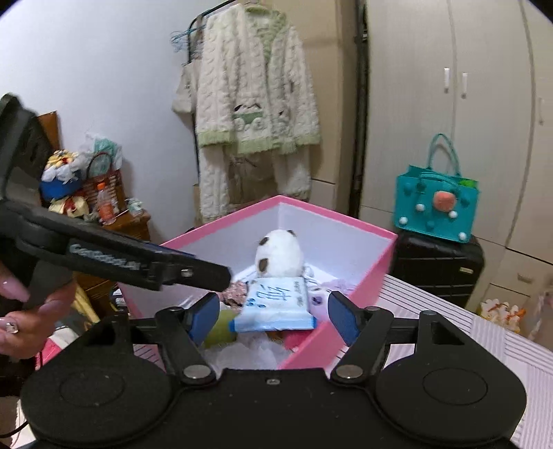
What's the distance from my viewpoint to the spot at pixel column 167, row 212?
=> 149 cm
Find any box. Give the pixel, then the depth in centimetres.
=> column 346, row 220, 36 cm
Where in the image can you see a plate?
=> Not in this picture
